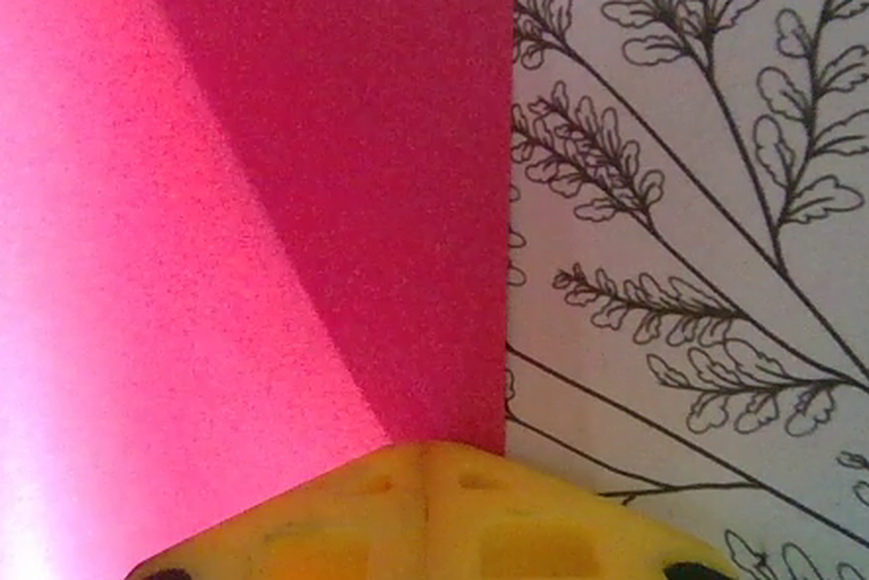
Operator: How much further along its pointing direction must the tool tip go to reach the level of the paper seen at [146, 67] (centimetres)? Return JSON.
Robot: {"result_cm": 2.6}
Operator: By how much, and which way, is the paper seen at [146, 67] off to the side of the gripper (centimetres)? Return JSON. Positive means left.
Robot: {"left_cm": 3.5}
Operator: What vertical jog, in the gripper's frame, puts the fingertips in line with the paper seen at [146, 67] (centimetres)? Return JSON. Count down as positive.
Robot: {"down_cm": -4.5}
